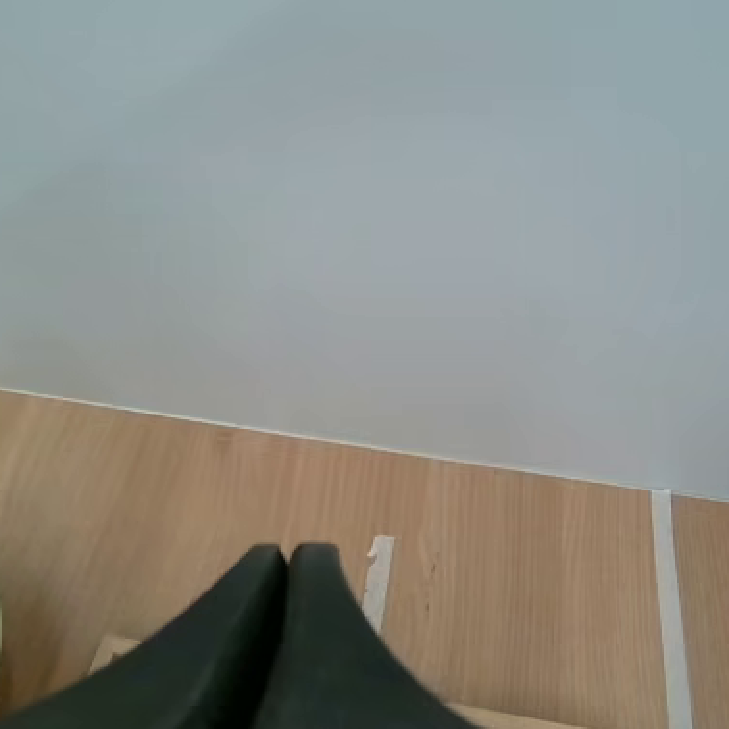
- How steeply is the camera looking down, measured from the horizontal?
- 51°
